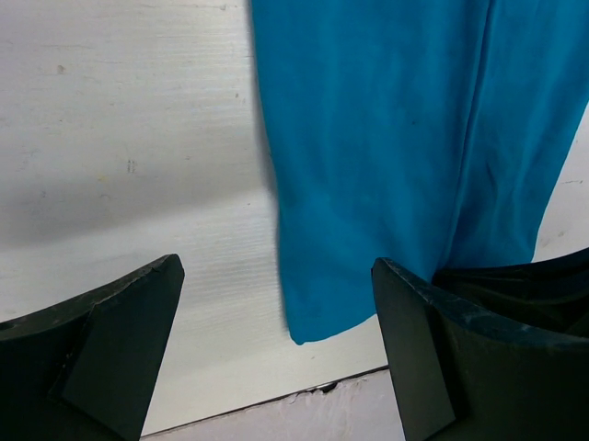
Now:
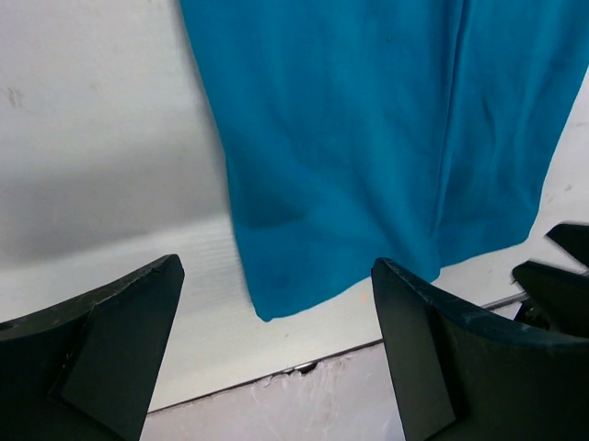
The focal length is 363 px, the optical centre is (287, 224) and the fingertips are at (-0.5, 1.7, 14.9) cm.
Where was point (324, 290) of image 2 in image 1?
[349, 319]
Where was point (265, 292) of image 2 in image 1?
[300, 319]
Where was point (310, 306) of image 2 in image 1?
[337, 332]
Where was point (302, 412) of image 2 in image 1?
[320, 429]
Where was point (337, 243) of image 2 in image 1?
[363, 279]
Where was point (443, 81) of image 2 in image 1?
[455, 153]
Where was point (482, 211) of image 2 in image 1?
[484, 254]
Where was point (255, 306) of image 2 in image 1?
[290, 331]
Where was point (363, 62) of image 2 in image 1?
[392, 140]
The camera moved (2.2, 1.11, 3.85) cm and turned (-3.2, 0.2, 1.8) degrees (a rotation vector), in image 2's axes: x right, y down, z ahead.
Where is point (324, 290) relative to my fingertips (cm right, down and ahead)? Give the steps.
In image 1: (349, 319)
Lens distortion: small
Without the rotation = (349, 319) rotated by (3.2, -0.2, -1.8) degrees = (350, 296)
Disparity in x = 350 − 324 = 26 px
Pixels from centre = 350 − 287 = 63 px
Depth = (focal length × move right − pixels from centre × move ahead) ÷ disparity = (363 × 2.2 − 63 × 3.85) ÷ 26 = (798.6 − 242.55) ÷ 26 = 556.05 ÷ 26 = 21.4 cm
Right of the camera = (x − centre x) × depth ÷ focal length = (324 − 287) × 21.4 ÷ 363 = 2.2 cm
Down from the camera = (y − centre y) × depth ÷ focal length = (290 − 224) × 21.4 ÷ 363 = 3.9 cm
Offset = (right, down, depth) − fingertips = (2.2, 3.9, 21.4) − (-0.5, 1.7, 14.9) = (2.7, 2.2, 6.5) cm
Between the fingers? no
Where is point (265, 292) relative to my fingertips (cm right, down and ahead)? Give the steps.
In image 1: (300, 319)
Lens distortion: small
Without the rotation = (300, 319) rotated by (3.2, -0.2, -1.8) degrees = (301, 297)
Disparity in x = 301 − 265 = 36 px
Pixels from centre = 301 − 287 = 14 px
Depth = (focal length × move right − pixels from centre × move ahead) ÷ disparity = (363 × 2.2 − 14 × 3.85) ÷ 36 = (798.6 − 53.9) ÷ 36 = 744.7 ÷ 36 = 20.7 cm
Right of the camera = (x − centre x) × depth ÷ focal length = (265 − 287) × 20.7 ÷ 363 = -1.3 cm
Down from the camera = (y − centre y) × depth ÷ focal length = (292 − 224) × 20.7 ÷ 363 = 3.9 cm
Offset = (right, down, depth) − fingertips = (-1.3, 3.9, 20.7) − (-0.5, 1.7, 14.9) = (-0.8, 2.2, 5.8) cm
Between the fingers? no
